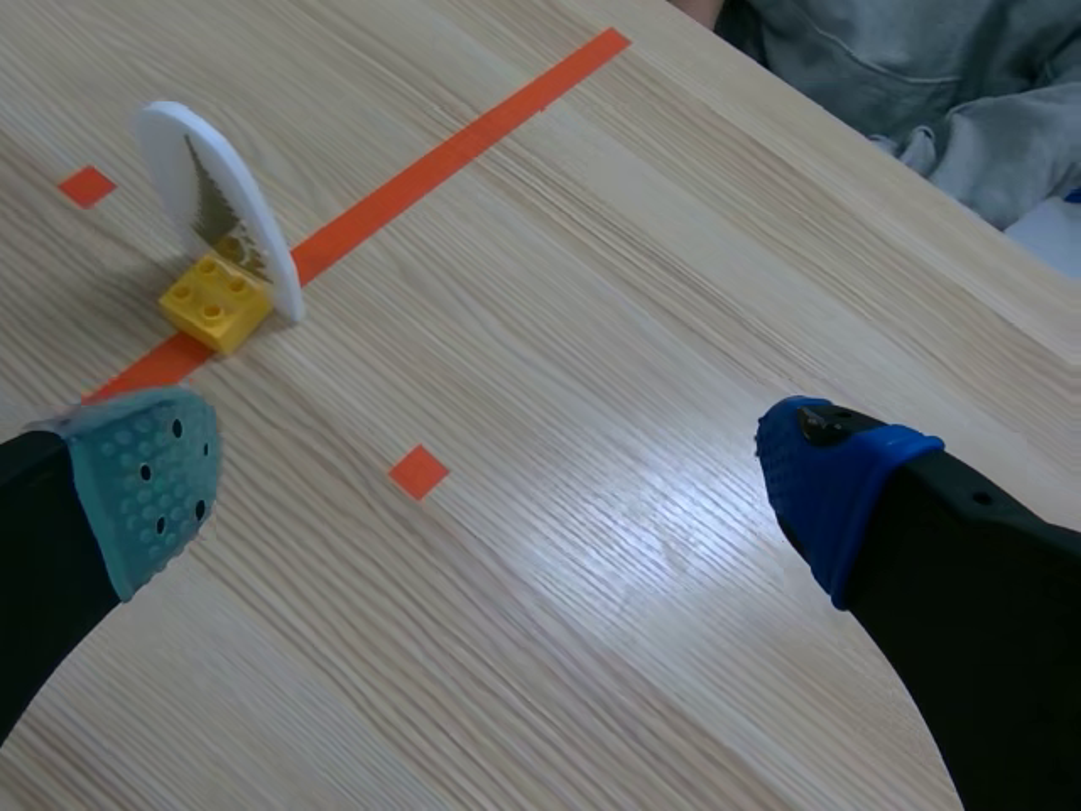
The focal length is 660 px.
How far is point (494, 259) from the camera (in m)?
0.364
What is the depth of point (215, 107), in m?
0.367
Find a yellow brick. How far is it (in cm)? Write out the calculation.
Location: (215, 303)
Endpoints: (185, 275), (249, 333)
Size in pixels = sqrt((249 - 185)^2 + (333 - 275)^2) = 86 px
True size ≈ 3.7 cm
Distance = focal length * true size / size in pixels = 660 * 3.7 / 86 = 28.4 cm
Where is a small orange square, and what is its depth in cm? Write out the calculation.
Location: (418, 472)
Endpoints: (401, 488), (433, 457)
Size in pixels = sqrt((433 - 401)^2 + (488 - 457)^2) = 45 px
True size ≈ 2.0 cm
Distance = focal length * true size / size in pixels = 660 * 2.0 / 45 = 29.3 cm
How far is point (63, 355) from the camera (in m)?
0.292
